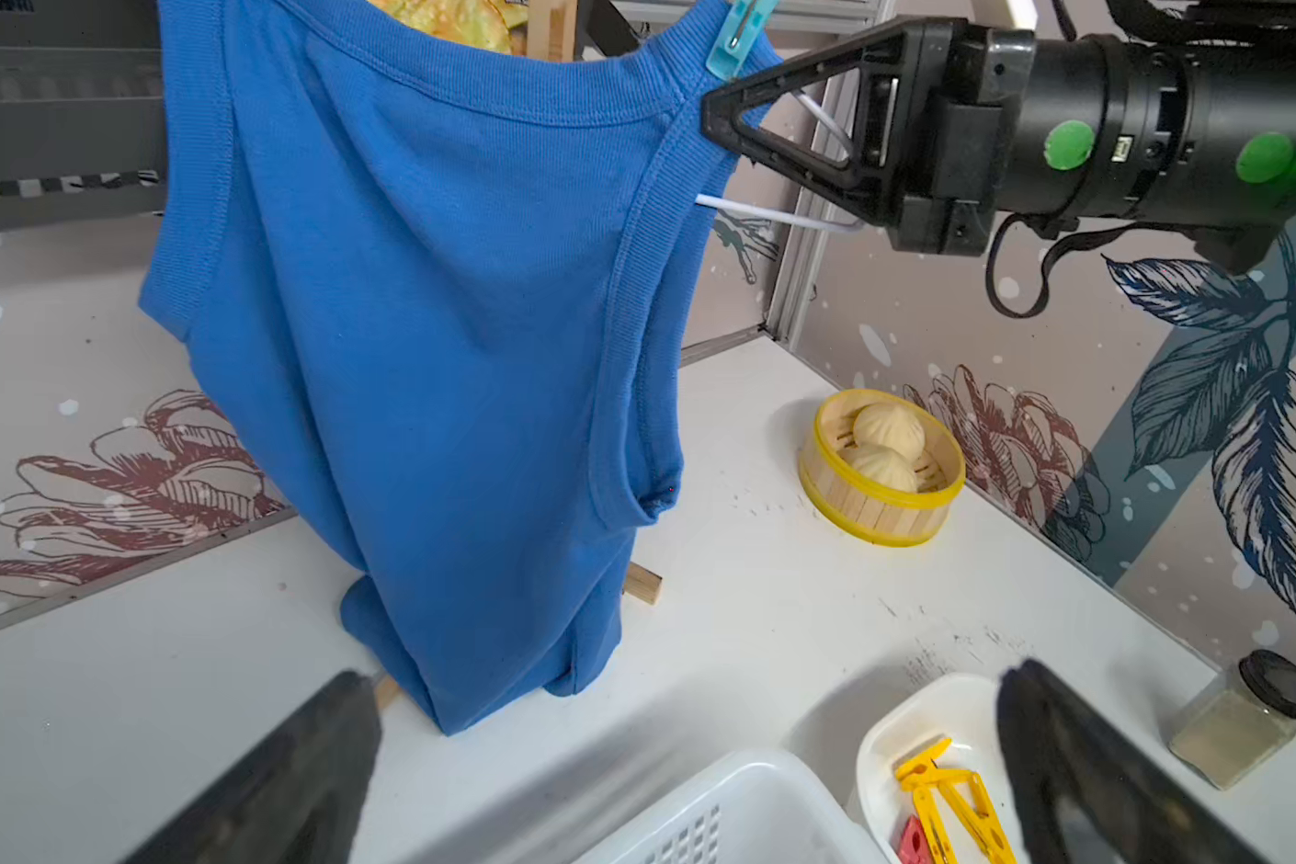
**Question:** What's the biggest dimension of the small jar?
Options: 10.9 cm | 6.6 cm
**Answer:** 10.9 cm

